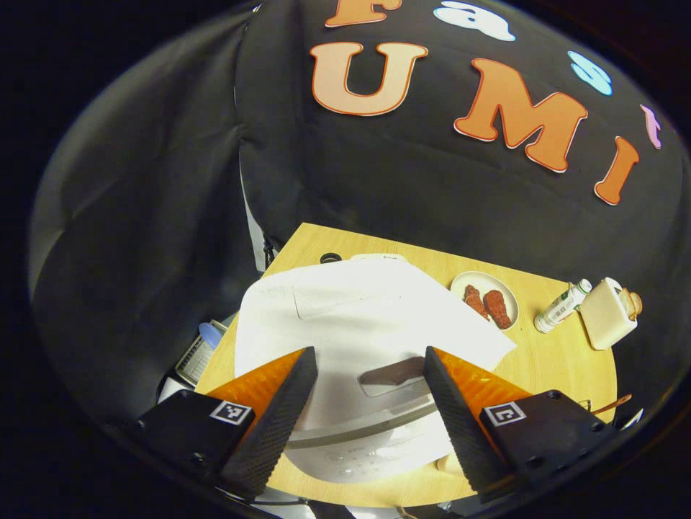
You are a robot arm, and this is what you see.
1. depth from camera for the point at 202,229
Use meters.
Around 0.70 m
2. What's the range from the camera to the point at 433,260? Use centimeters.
Around 60 cm
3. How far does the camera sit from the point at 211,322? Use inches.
Around 38 in
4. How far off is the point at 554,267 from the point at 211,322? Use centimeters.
Around 153 cm
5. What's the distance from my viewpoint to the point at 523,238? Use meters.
Around 0.58 m
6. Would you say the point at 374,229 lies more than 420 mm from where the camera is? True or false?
True
